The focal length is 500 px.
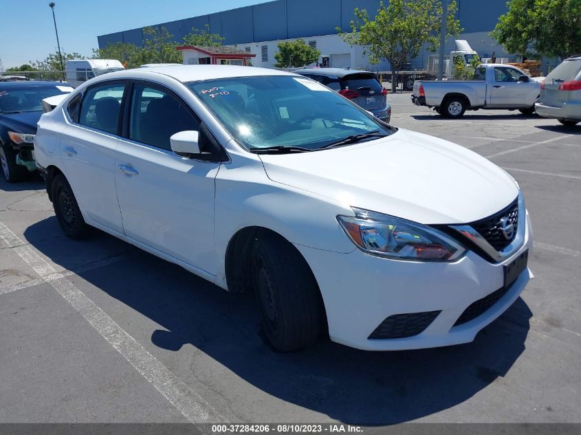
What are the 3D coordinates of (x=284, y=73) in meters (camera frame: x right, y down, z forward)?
(-0.05, -1.30, 4.50)

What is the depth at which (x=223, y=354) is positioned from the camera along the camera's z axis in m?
3.22

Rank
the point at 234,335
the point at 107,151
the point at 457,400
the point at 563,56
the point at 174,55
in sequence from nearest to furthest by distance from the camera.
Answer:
the point at 457,400 < the point at 234,335 < the point at 107,151 < the point at 563,56 < the point at 174,55

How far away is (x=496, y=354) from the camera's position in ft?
10.1

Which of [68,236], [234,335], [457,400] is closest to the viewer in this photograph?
[457,400]

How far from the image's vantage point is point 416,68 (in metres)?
46.2

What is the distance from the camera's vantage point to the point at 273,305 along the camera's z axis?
307cm

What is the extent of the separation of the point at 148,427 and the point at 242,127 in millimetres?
1957

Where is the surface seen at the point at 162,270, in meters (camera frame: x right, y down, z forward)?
(-1.18, 0.49, 4.60)

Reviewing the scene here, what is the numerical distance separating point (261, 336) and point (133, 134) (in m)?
1.98

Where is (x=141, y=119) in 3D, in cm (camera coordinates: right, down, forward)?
(-121, -80, 408)

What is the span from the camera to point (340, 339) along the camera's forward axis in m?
2.76

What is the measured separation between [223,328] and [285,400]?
932 millimetres

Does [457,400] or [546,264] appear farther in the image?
[546,264]

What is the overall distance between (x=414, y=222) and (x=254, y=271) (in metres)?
1.13

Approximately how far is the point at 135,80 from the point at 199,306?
76.6 inches

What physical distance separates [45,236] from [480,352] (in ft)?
15.6

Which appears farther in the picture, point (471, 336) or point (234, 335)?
point (234, 335)

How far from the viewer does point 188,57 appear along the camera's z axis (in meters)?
34.3

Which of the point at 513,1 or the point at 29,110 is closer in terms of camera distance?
the point at 29,110

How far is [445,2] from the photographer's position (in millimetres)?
22609

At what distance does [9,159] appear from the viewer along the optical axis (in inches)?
320

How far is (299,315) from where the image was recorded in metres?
2.87
